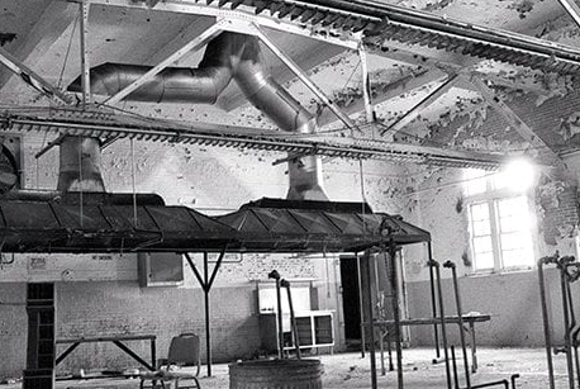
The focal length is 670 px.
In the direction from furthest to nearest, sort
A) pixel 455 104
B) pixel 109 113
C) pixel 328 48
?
pixel 455 104 > pixel 328 48 > pixel 109 113

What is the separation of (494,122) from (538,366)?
614 centimetres

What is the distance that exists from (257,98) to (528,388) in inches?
234

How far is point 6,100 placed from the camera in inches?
479

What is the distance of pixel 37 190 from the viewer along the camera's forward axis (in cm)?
1195

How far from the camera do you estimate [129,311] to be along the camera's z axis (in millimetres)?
12696

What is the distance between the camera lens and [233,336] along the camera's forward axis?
13.9 metres

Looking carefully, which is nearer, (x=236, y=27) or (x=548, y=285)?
(x=236, y=27)

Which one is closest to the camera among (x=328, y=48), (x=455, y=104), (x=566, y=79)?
(x=328, y=48)

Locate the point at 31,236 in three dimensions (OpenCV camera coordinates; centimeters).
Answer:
(-321, 51, 806)

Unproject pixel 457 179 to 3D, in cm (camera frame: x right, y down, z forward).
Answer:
(379, -33, 1585)

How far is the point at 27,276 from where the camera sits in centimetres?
1183

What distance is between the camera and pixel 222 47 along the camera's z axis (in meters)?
10.9

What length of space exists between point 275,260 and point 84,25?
26.5ft

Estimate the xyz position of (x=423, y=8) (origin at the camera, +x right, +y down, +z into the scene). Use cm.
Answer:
(187, -263, 994)

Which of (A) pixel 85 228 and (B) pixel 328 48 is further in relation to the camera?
(B) pixel 328 48

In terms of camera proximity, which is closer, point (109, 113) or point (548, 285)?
point (109, 113)

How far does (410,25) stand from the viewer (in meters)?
5.65

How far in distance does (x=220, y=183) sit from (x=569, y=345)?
10.5 m

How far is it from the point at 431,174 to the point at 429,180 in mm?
160

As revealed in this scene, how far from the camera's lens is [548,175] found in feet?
45.4

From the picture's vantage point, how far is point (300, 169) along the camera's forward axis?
500 inches

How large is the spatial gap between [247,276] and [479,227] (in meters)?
5.35
